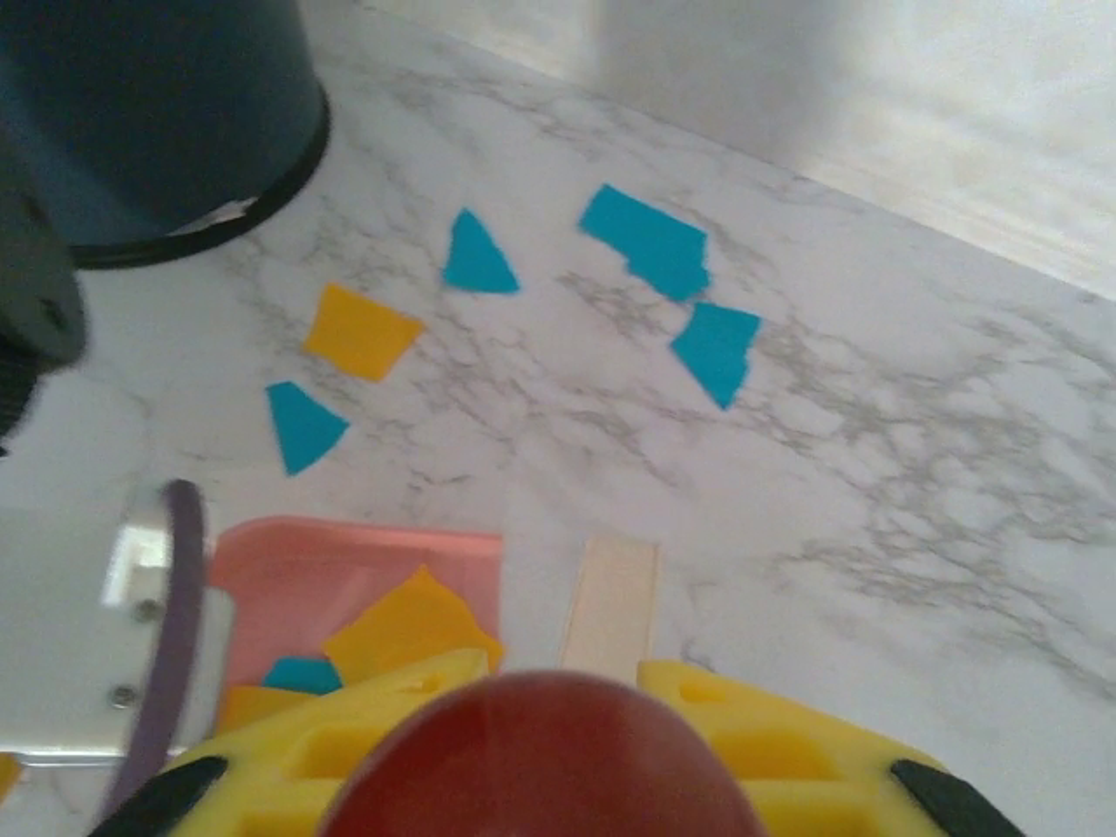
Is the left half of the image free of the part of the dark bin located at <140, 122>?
no
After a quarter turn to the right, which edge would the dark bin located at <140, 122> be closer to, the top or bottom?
top
